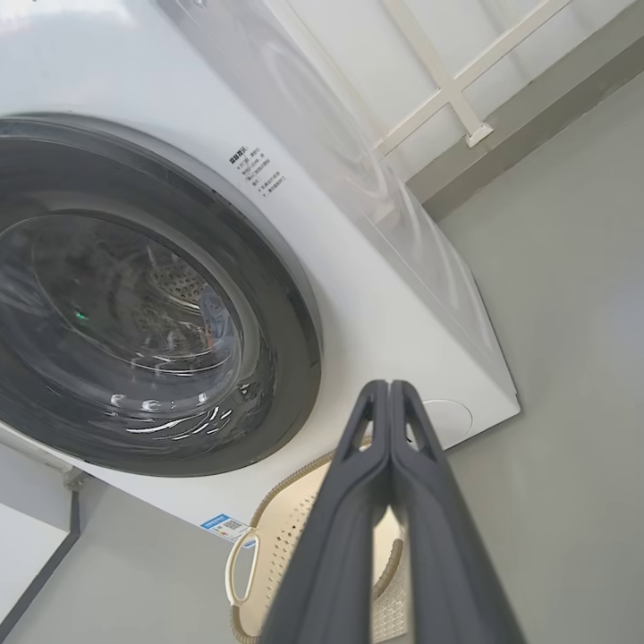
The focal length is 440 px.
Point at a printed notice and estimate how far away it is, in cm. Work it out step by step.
Pixel: (250, 162)
Opposite edges: (239, 148), (274, 188)
Span in pixels = sqrt((274 - 239)^2 + (188 - 148)^2) = 53 px
Physical span: about 4.5 cm
Distance from the camera = focal length * physical span / span in pixels = 440 * 4.5 / 53 = 37.4 cm
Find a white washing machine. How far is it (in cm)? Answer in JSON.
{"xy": [158, 123], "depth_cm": 37.0}
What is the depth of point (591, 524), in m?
0.45
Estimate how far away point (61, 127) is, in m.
0.34
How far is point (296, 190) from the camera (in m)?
0.41
